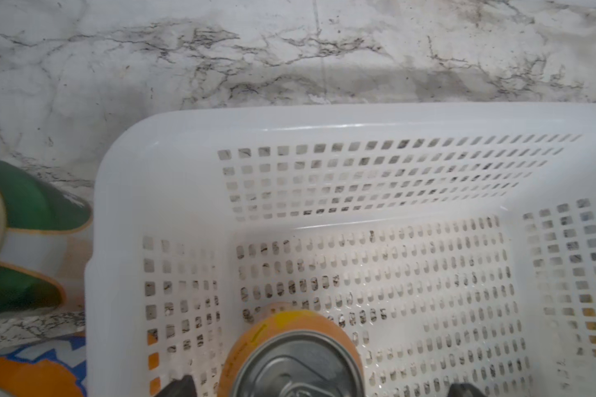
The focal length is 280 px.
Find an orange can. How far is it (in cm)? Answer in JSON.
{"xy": [290, 385], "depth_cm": 10.8}
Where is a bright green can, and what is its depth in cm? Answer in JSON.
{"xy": [5, 229], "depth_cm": 10.3}
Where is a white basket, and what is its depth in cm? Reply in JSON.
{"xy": [487, 235], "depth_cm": 27.2}
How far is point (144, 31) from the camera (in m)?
0.240
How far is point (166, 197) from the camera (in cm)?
14.6
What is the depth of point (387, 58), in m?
0.286
